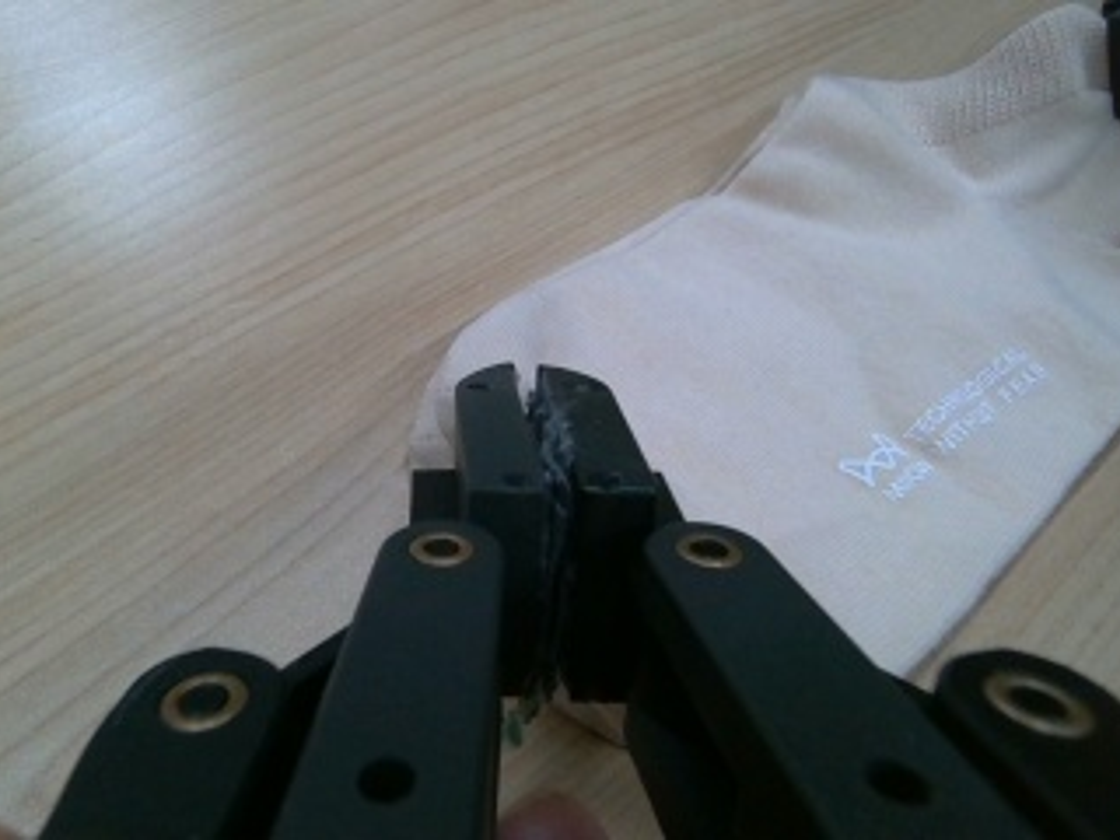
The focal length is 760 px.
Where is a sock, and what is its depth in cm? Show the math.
Position in the image: (845, 351)
Opposite edges: (706, 196), (1054, 500)
Span in the image = √((1054 − 706)² + (500 − 196)²) = 462 px
True span ≈ 8.8 cm
Depth = focal length × true span / span in the image = 760 × 8.8 / 462 = 14.5 cm
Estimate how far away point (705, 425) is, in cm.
13.1
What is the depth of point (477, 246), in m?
0.158
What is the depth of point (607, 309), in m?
0.147
